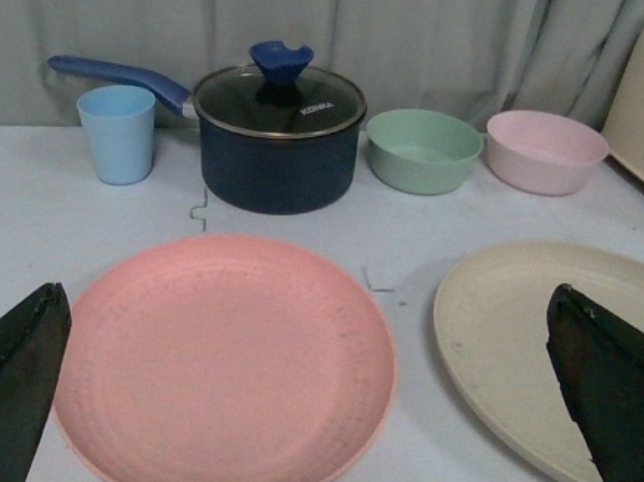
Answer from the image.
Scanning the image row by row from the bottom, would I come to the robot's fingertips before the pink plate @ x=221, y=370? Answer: No.
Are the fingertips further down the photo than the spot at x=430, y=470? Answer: No.
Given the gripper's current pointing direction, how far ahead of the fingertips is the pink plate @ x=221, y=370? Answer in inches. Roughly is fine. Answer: The pink plate @ x=221, y=370 is 8 inches ahead.
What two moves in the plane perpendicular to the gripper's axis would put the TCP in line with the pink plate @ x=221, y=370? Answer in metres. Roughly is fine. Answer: It's 0.02 metres to the left and 0.26 metres down in the gripper's frame.
